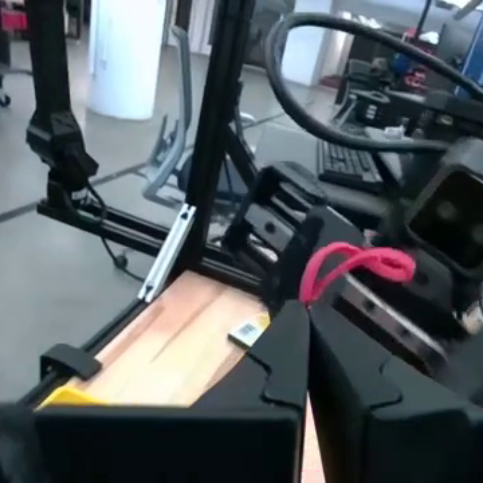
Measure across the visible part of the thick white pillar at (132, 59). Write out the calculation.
True size ≈ 58.9 cm
Endpoints: (90, 58), (158, 60)
Apparent size = sqrt((158 - 90)^2 + (60 - 58)^2) = 68 px
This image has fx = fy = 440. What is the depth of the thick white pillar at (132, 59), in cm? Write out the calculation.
Depth = focal length * true size / apparent size = 440 * 58.9 / 68 = 381.1 cm
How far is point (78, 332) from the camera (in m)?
1.66
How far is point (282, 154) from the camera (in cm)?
115.9
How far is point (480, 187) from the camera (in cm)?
19.2
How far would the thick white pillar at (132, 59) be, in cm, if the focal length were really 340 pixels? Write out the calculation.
Depth = focal length * true size / apparent size = 340 * 58.9 / 68 = 294.5 cm
